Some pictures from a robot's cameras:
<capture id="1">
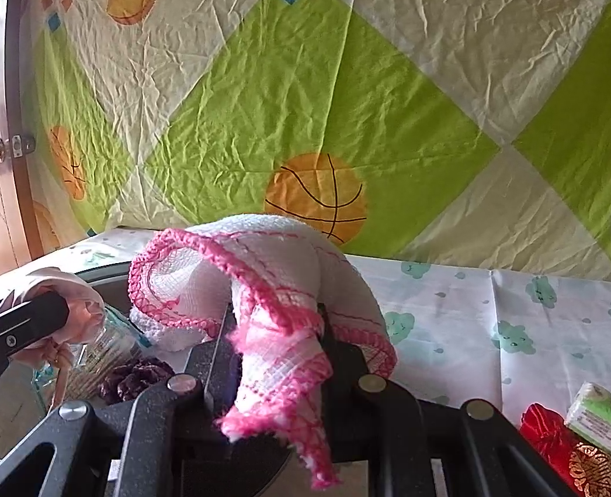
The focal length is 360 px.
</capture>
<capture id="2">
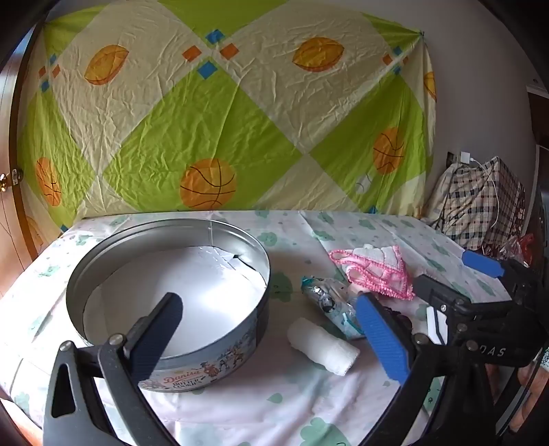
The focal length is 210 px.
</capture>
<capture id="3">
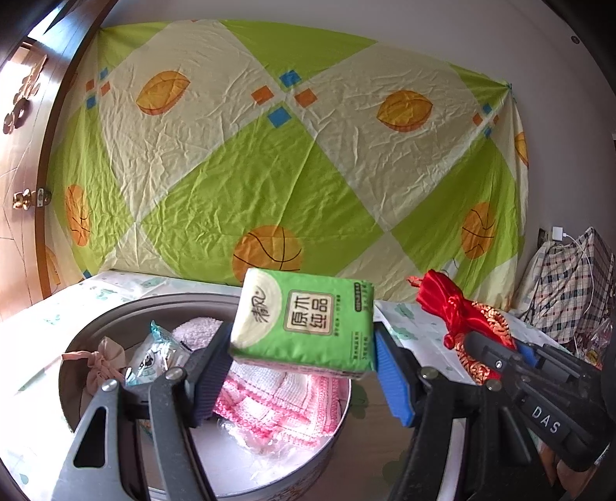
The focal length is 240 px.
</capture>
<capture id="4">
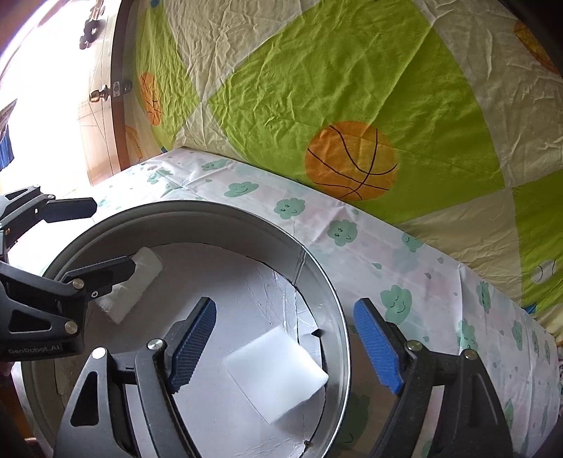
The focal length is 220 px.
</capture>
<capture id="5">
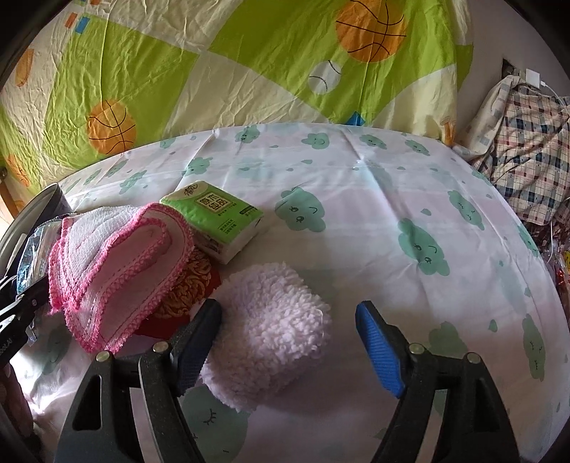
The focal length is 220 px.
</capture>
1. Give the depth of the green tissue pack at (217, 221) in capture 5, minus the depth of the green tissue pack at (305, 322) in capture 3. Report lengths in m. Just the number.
0.037
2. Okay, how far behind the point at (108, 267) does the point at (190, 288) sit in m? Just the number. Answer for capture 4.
0.099
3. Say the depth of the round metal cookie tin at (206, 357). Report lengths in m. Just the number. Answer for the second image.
0.139
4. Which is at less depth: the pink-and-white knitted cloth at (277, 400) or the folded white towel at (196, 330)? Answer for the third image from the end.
pink-and-white knitted cloth
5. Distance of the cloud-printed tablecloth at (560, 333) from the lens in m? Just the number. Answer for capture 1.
0.297
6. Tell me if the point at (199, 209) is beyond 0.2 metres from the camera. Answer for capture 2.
yes
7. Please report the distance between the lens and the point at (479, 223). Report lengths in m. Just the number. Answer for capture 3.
0.524
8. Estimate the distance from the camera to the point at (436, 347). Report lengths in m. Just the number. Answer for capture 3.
0.344
